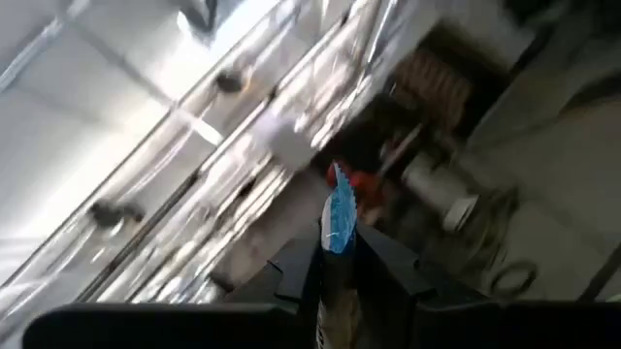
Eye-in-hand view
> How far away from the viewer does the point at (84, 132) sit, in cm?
213.2 cm
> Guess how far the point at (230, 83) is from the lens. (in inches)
113.1 in
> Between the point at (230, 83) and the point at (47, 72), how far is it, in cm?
138.8 cm
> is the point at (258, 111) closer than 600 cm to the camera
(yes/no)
yes
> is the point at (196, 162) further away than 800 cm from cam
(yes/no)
no
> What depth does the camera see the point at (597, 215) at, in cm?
203.3 cm
